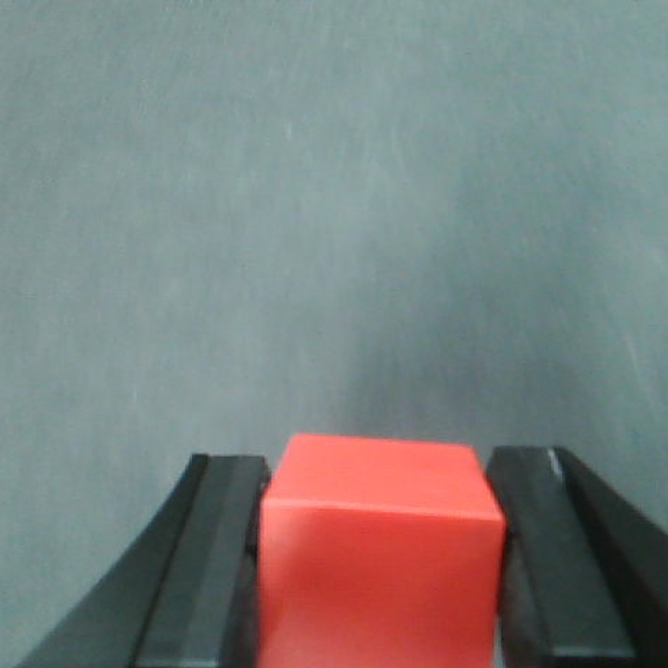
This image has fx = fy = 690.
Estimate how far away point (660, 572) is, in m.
0.077
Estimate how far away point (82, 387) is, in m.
0.266
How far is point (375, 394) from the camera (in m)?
0.268
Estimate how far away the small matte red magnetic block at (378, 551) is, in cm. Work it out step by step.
True size ≈ 3.3 cm
Edges: (259, 550), (500, 553)
Size in the image = √((500 − 259)² + (553 − 550)²) = 241 px
Distance = focal length × true size / size in the image = 690 × 3.3 / 241 = 9.4 cm
